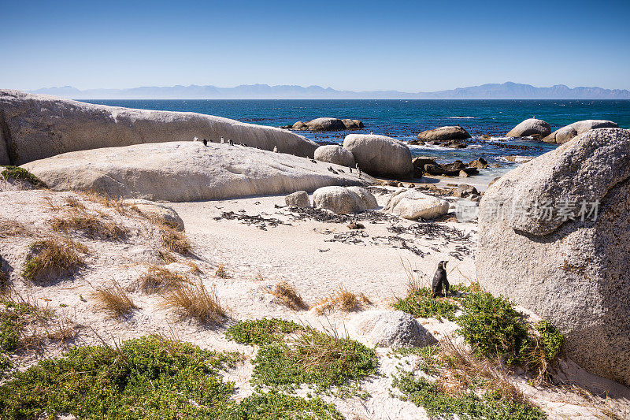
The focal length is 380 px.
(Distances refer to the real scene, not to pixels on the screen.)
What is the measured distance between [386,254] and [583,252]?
271 inches

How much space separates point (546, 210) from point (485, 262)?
169cm

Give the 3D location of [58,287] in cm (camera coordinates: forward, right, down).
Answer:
(738, -501, 151)

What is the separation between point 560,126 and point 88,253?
76000mm

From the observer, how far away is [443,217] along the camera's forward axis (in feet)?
56.3

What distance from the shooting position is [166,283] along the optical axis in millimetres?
8086

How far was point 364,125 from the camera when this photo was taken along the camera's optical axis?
70.8m

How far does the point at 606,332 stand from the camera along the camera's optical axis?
5.83 m

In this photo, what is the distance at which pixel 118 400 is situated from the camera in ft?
15.7

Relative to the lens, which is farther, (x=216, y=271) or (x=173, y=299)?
(x=216, y=271)

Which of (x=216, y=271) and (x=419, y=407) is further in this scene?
(x=216, y=271)

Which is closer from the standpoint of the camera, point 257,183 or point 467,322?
point 467,322

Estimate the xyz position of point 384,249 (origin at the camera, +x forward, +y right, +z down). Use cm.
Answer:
(1300, 240, 136)

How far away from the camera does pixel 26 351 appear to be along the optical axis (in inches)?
214

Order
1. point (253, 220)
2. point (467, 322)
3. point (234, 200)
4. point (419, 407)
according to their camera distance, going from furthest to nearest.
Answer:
point (234, 200) → point (253, 220) → point (467, 322) → point (419, 407)

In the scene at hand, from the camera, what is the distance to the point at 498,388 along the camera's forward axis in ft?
17.4

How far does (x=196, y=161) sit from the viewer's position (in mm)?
18406

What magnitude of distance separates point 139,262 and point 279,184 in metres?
11.5

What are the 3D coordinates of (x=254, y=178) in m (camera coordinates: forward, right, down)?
(19.31, -3.08, -1.61)

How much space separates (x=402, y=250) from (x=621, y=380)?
24.3 feet

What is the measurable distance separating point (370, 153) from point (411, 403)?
2364cm

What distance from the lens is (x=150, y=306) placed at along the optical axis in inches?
285

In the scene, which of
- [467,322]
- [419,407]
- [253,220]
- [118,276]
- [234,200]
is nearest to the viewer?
[419,407]
